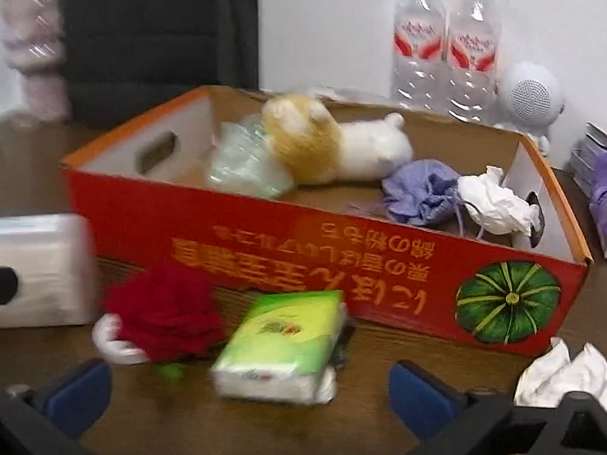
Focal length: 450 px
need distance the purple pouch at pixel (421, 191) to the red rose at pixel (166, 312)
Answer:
20.1 centimeters.
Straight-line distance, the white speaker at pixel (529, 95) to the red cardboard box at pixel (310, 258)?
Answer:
35.8 centimeters.
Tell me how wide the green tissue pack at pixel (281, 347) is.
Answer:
5.2 centimeters.
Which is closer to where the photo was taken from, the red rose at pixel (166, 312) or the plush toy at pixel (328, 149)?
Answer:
The red rose.
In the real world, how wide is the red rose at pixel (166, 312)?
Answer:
5.2 centimeters.
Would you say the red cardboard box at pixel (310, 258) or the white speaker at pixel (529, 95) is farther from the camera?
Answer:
The white speaker.
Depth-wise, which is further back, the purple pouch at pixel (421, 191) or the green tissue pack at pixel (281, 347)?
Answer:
The purple pouch.
